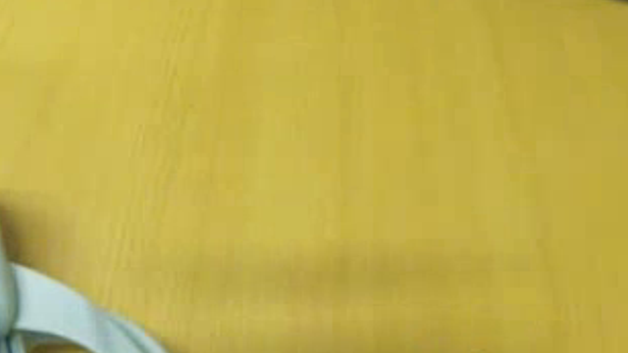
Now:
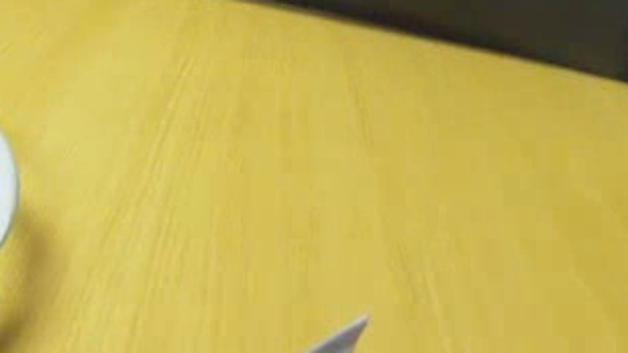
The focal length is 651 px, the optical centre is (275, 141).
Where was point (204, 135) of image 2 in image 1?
[400, 152]
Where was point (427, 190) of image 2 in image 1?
[568, 196]
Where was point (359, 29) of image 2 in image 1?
out of view
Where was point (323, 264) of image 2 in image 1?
[502, 286]
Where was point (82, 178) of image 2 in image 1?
[319, 220]
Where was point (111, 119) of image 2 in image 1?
[320, 140]
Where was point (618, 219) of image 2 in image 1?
out of view
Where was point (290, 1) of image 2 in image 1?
out of view
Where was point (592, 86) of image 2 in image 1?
out of view
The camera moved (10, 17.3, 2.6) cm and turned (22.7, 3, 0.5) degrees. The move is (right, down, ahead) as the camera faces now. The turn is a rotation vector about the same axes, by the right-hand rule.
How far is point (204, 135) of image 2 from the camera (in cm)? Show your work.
In image 1: (400, 152)
Lens distortion: small
With the camera's turn undone = (400, 152) rotated by (-22.7, -3, -0.5) degrees = (376, 424)
Disparity in y = 424 − 135 = 289 px
Pixels from centre = 424 − 141 = 283 px
Depth = (focal length × move down − pixels from centre × move ahead) ÷ disparity = (651 × 17.3 − 283 × 2.6) ÷ 289 = (11262.3 − 735.8) ÷ 289 = 10526.5 ÷ 289 = 36.4 cm
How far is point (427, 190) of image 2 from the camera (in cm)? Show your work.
In image 1: (568, 196)
Lens distortion: too large to triangulate
Depth by eye ≈ 35.8 cm
